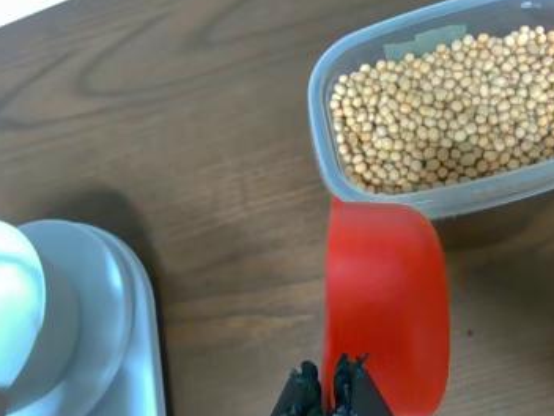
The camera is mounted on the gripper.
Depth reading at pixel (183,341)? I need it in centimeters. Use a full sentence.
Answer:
The camera sees pixel (183,341) at a depth of 33 centimetres.
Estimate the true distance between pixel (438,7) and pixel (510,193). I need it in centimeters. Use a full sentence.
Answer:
Taking depth into account, pixel (438,7) and pixel (510,193) are 12 centimetres apart.
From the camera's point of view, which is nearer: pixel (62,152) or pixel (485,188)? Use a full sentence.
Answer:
Comparing pixel (62,152) and pixel (485,188), the smaller distance from the camera belongs to pixel (485,188).
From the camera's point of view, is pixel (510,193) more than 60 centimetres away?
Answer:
no
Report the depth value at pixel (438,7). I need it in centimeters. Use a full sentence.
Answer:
Relative to the camera, pixel (438,7) sits at a depth of 29 centimetres.
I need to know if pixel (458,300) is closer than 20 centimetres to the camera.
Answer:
no
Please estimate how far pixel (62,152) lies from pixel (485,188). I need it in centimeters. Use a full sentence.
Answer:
A string stretched from pixel (62,152) to pixel (485,188) would measure 33 centimetres.
